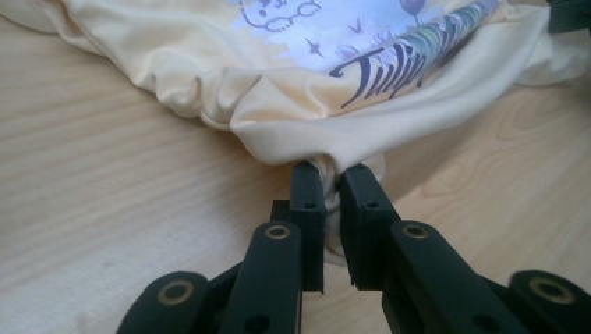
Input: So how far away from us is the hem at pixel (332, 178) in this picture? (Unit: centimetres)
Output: The camera is separated from the hem at pixel (332, 178) by 11cm.
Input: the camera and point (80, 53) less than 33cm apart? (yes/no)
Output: Yes.
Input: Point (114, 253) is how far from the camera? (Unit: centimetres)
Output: The distance between the lens and point (114, 253) is 12cm.
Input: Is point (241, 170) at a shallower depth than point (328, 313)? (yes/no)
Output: No.
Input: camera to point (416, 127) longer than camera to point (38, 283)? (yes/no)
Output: Yes.
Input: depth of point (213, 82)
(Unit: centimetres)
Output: Point (213, 82) is at a depth of 14cm.
